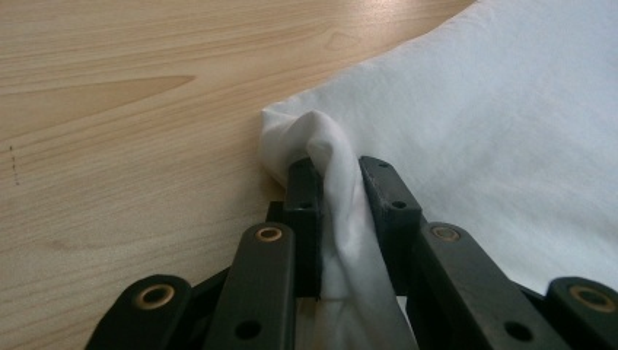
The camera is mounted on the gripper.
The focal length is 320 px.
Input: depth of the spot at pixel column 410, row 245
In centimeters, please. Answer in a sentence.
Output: From where the picture was taken, the spot at pixel column 410, row 245 is about 7.6 centimeters away.
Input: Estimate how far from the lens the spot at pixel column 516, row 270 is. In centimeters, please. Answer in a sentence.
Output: The spot at pixel column 516, row 270 has a depth from the camera of 9.6 centimeters.
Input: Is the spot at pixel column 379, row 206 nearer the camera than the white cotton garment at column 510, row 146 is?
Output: Yes
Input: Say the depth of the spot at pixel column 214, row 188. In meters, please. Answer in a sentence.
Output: The spot at pixel column 214, row 188 is at a depth of 0.110 meters.
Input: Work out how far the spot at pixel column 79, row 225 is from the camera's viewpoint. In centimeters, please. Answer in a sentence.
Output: The z-distance from the camera to the spot at pixel column 79, row 225 is 9.7 centimeters.
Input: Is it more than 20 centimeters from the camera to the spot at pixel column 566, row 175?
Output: No
